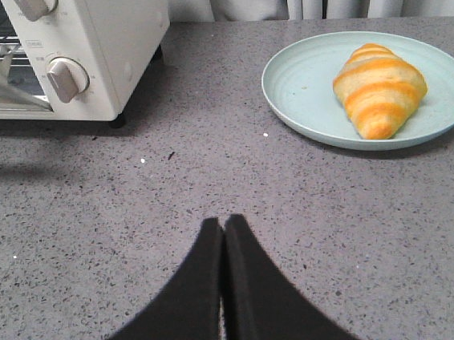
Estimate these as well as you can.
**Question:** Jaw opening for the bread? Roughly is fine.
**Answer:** Roughly 81 mm.

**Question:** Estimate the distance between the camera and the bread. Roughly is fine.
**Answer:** Roughly 354 mm.

